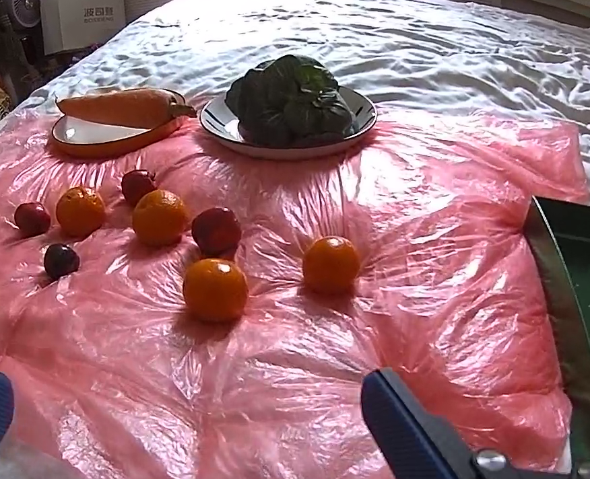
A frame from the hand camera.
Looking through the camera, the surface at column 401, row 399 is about 9.7 centimetres away.
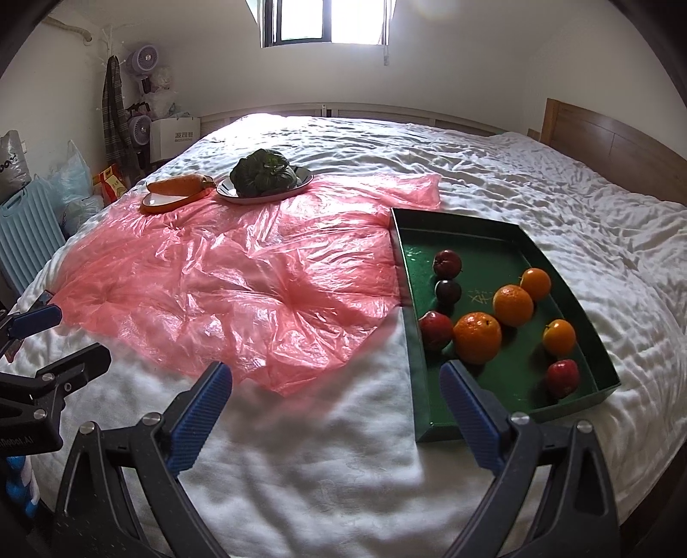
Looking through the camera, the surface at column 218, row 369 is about 10.1 centimetres away.
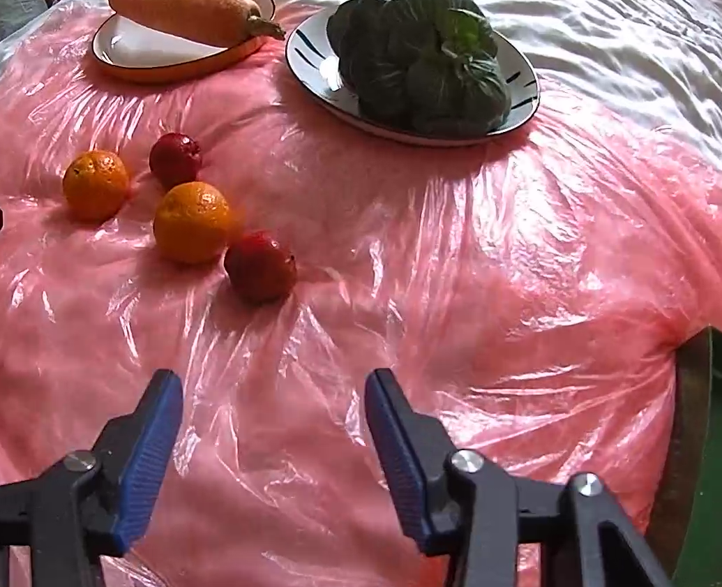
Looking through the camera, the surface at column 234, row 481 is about 15.4 centimetres away.
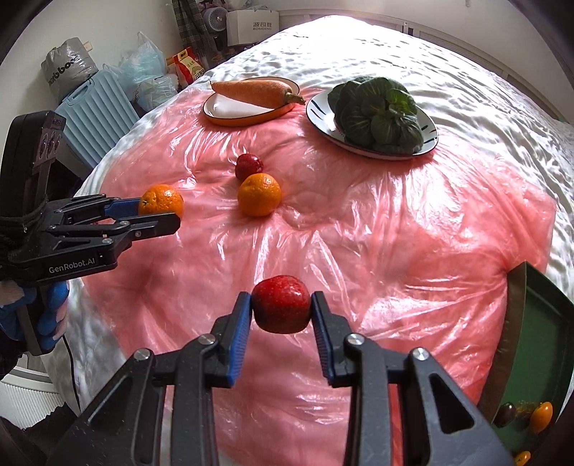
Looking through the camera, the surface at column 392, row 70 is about 33.5 centimetres away.
